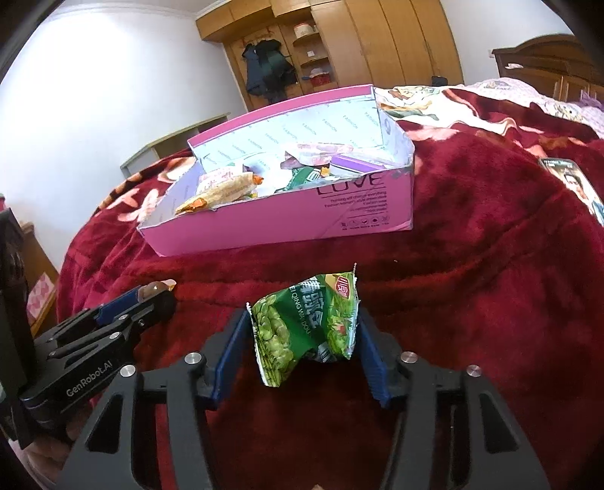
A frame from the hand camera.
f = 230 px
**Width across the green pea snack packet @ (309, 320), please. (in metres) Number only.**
0.049

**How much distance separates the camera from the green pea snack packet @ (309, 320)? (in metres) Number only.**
0.102

